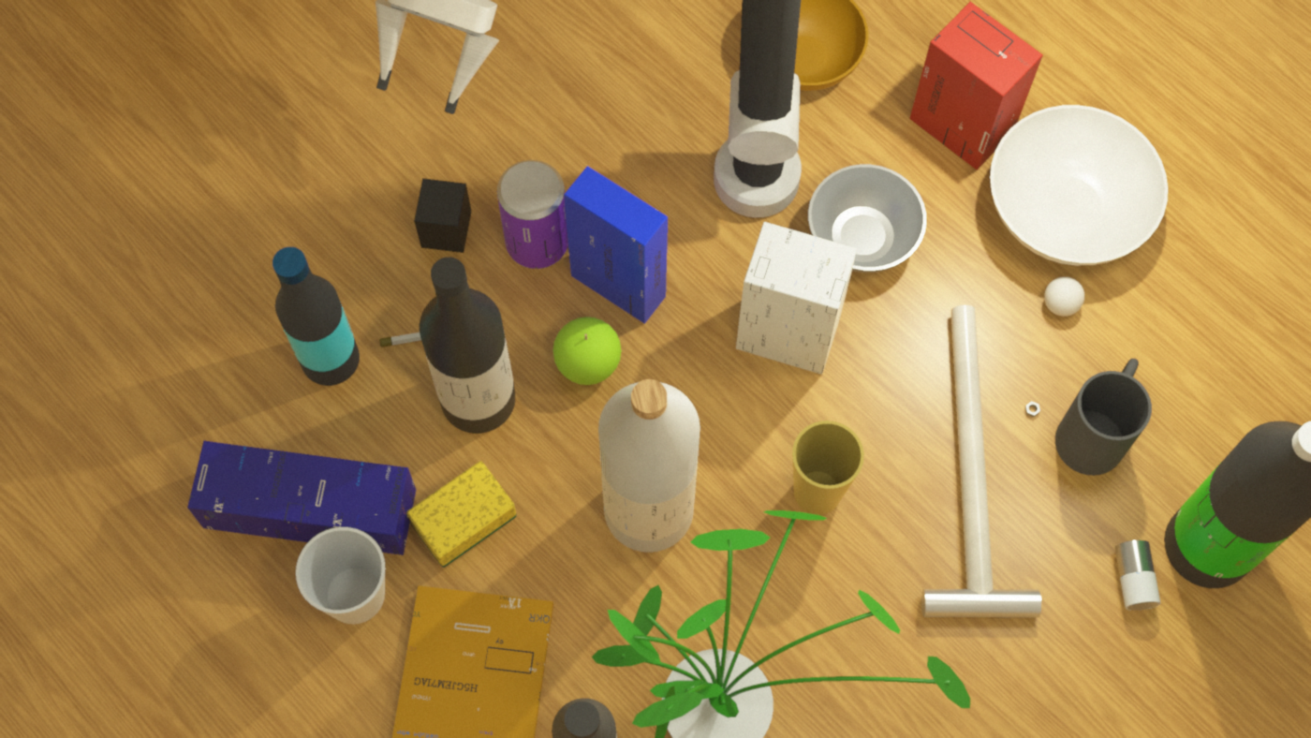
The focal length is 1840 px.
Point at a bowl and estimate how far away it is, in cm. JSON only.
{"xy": [1078, 184], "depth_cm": 193.9}
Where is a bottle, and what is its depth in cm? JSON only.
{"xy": [466, 351], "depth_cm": 165.5}
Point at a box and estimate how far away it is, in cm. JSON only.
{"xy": [793, 297], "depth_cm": 171.6}
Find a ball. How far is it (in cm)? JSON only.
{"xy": [1064, 296], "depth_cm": 185.4}
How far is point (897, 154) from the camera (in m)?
1.956
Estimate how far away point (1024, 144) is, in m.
1.927
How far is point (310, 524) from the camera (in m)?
1.733
